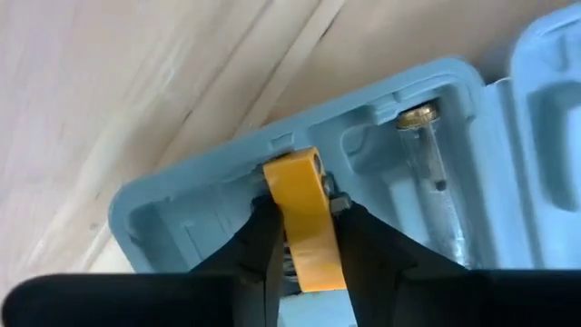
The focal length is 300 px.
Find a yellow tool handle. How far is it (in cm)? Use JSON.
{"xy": [300, 204], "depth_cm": 9.3}
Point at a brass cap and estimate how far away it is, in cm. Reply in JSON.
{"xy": [418, 116], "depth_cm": 9.8}
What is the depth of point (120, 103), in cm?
10.6
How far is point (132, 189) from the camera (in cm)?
9.2
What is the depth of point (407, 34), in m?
0.110
